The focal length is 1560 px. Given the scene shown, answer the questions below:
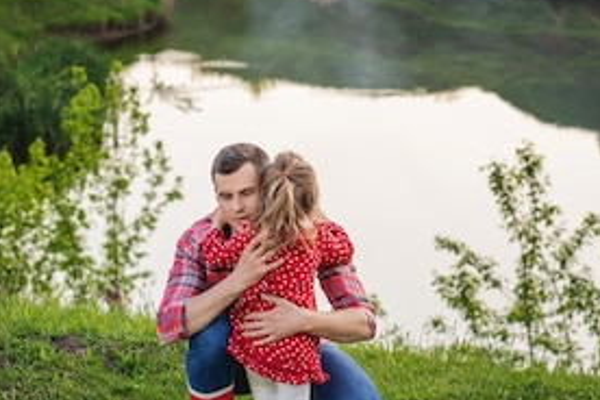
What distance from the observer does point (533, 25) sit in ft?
160

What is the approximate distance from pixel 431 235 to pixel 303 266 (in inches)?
690

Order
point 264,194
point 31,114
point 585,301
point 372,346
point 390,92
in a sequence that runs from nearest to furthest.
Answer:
point 264,194, point 372,346, point 585,301, point 31,114, point 390,92

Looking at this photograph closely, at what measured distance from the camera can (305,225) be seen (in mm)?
8609

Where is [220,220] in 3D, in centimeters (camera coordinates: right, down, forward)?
(-45, 12, 898)

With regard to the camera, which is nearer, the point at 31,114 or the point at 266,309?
the point at 266,309

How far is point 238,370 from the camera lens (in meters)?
9.26

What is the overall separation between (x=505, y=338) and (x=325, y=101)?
72.3 ft

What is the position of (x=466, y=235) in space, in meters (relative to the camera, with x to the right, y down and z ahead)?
(2.81, 0.61, 26.36)

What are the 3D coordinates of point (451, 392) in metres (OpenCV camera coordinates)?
(1.13, 1.44, 11.65)

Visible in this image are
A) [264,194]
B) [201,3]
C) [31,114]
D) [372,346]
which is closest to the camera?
[264,194]

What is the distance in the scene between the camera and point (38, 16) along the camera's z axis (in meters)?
45.4

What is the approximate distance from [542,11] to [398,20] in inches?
200

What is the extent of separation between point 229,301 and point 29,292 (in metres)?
9.70

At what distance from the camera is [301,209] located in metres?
8.63

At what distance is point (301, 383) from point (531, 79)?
32.6 m

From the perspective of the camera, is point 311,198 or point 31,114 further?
point 31,114

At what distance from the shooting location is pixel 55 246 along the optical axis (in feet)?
61.0

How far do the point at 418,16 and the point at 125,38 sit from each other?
1006 cm

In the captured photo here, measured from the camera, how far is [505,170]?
58.7 feet

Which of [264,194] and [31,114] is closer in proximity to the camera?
[264,194]

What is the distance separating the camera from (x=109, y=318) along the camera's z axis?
45.5 ft

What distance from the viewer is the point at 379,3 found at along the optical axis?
175 ft
